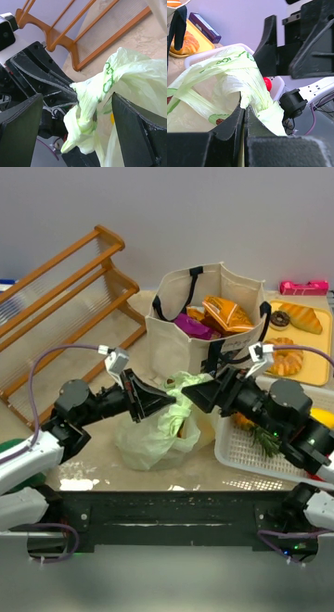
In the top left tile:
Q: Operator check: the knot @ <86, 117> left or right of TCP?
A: right
